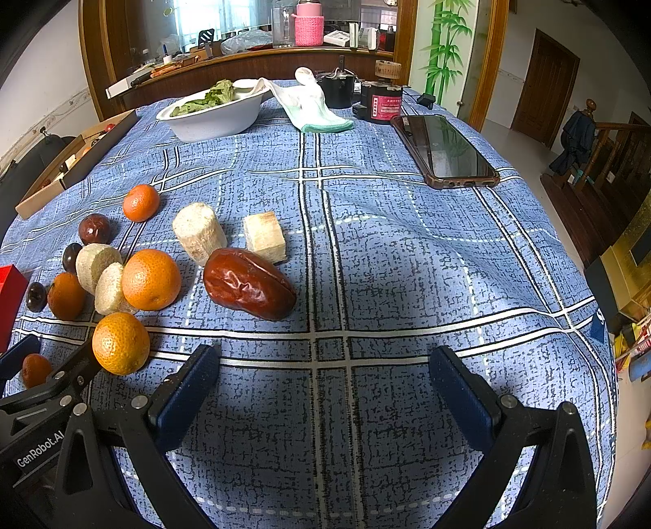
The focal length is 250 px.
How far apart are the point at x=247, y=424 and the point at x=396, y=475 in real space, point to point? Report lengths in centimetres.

~6.8 centimetres

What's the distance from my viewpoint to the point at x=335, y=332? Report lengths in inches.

~4.6 inches

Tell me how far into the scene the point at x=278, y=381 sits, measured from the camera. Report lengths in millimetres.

~104 millimetres

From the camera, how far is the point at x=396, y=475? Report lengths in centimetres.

~7.7 centimetres

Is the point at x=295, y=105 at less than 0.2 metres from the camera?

no

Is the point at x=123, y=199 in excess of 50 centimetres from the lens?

no

